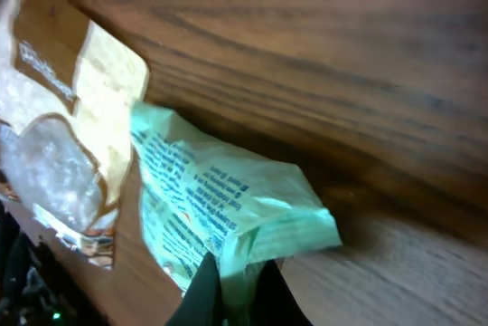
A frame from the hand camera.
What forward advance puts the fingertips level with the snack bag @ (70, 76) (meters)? 0.105 m
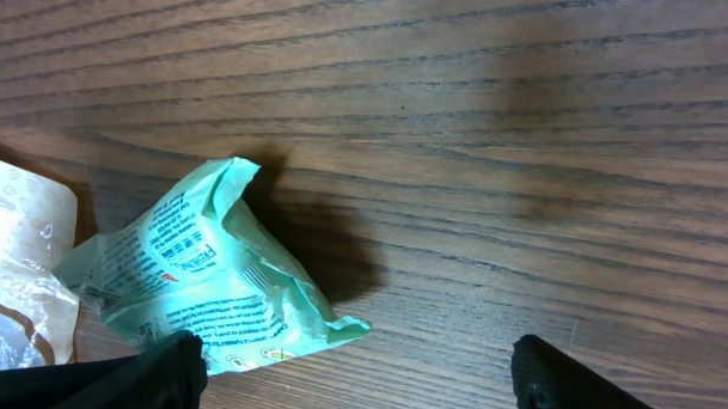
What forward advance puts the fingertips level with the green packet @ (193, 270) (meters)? 0.035 m
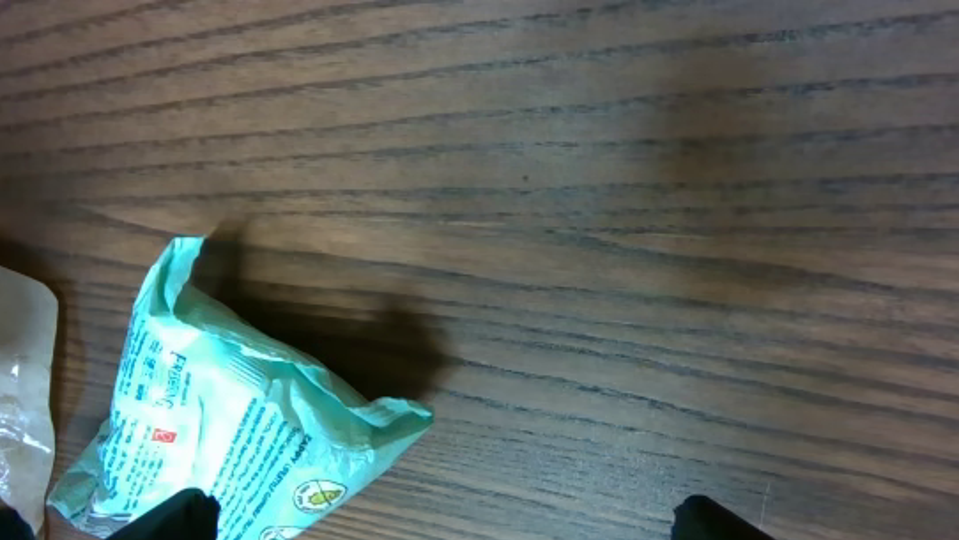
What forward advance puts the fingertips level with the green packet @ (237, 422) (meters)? 0.037 m
